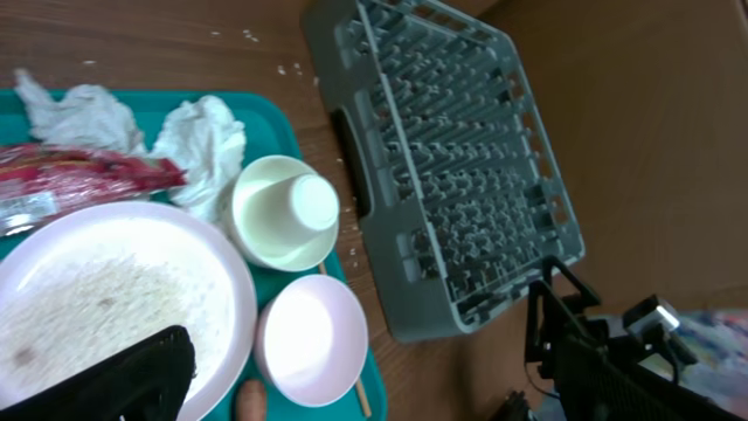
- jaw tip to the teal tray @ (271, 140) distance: 15 in
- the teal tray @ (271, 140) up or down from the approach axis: down
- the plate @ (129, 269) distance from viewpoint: 12 in
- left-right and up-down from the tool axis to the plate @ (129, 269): 8 in to the left and 4 in down
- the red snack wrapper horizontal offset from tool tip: 9 in to the left
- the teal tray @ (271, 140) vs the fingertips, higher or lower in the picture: higher
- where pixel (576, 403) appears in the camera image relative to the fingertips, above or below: below
